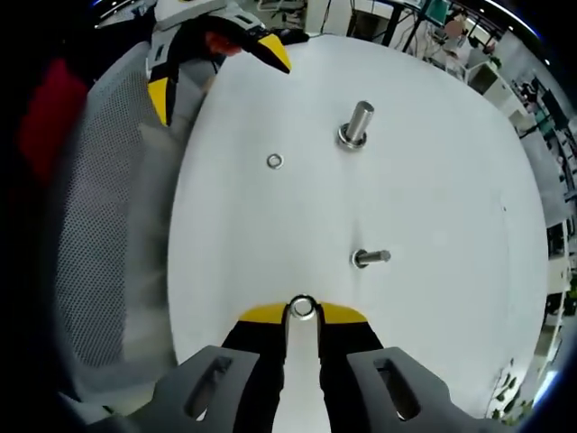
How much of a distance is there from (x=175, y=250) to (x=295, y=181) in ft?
0.508

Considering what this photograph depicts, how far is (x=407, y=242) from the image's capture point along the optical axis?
0.627 feet

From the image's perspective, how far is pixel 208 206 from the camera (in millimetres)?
195

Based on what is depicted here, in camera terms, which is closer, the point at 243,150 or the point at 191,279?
the point at 191,279

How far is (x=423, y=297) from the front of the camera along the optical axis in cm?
17.6

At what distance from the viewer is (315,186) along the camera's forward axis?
0.665 ft

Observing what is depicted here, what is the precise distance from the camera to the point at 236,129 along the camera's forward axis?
0.219 metres

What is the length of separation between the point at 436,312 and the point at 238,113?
0.372 metres

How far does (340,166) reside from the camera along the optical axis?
209 mm

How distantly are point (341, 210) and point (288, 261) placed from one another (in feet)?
0.246

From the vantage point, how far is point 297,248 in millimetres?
187

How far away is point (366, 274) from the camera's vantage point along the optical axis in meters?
0.182

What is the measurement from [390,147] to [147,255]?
1.170 ft

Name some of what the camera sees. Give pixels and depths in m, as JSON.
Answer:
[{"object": "washer", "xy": [303, 308], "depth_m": 0.127}]

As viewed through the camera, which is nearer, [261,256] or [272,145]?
[261,256]

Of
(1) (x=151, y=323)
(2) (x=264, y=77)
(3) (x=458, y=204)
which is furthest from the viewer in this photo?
(2) (x=264, y=77)

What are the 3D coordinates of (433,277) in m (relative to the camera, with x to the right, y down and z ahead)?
(0.168, 0.069, 0.182)

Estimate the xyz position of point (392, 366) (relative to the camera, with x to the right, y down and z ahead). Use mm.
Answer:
(33, 50, 45)
